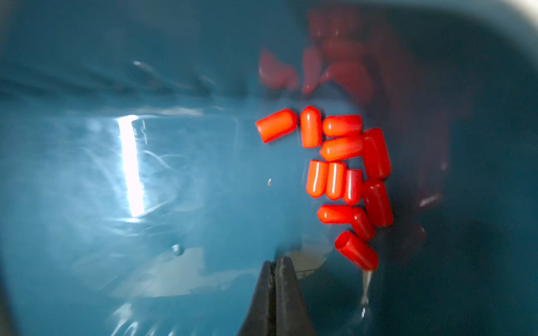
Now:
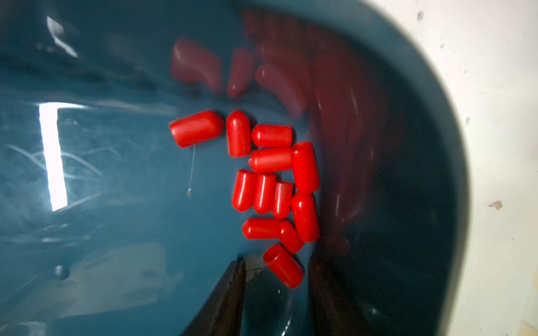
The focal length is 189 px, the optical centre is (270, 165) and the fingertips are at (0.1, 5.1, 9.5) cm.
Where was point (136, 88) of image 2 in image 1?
[218, 97]
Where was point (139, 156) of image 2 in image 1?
[219, 154]
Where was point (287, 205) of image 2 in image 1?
[357, 191]
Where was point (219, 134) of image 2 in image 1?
[295, 128]
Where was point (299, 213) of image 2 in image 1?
[371, 198]
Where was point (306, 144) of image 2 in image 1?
[376, 130]
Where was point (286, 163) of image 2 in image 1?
[357, 150]
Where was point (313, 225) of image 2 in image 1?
[387, 210]
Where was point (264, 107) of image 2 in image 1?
[332, 100]
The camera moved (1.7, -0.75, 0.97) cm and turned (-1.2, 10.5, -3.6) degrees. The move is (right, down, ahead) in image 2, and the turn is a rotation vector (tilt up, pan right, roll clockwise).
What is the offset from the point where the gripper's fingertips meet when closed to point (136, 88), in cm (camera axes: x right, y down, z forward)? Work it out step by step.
Same point in image 1: (218, 97)
Lens distortion: small
With the camera's turn undone = (218, 97) rotated by (1.2, -10.5, 3.6) degrees = (183, 83)
Parallax in x = 183 - 136 = 47 px
Pixels from centre = 183 - 270 = -87 px
Depth = (focal length * move right - pixels from centre * move ahead) / parallax = (189 * 1.7 - (-87) * 0.97) / 47 = (321.3 - (-84.39)) / 47 = 405.69 / 47 = 8.6 cm
Right of the camera ≈ -6.2 cm
Down from the camera ≈ -3.3 cm
From the fingertips = (right, down, depth) - fingertips = (-6.2, -3.3, 8.6) - (0.1, 5.1, 9.5) = (-6.3, -8.4, -0.9) cm
If I closed now, would that point be between the fingertips? no
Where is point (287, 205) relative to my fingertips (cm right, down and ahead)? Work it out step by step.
Same point in image 1: (357, 191)
Lens distortion: small
With the camera's turn undone = (357, 191) rotated by (1.2, -10.5, 3.6) degrees = (316, 189)
Parallax in x = 316 - 287 = 29 px
Pixels from centre = 316 - 270 = 46 px
Depth = (focal length * move right - pixels from centre * move ahead) / parallax = (189 * 1.7 - 46 * 0.97) / 29 = (321.3 - 44.62) / 29 = 276.68 / 29 = 9.5 cm
Right of the camera = (x - centre x) * depth / focal length = (287 - 270) * 9.5 / 189 = 0.9 cm
Down from the camera = (y - centre y) * depth / focal length = (205 - 165) * 9.5 / 189 = 2.0 cm
From the fingertips = (right, down, depth) - fingertips = (0.9, 2.0, 9.5) - (0.1, 5.1, 9.5) = (0.8, -3.1, 0.0) cm
If I closed now, would that point be between the fingertips? no
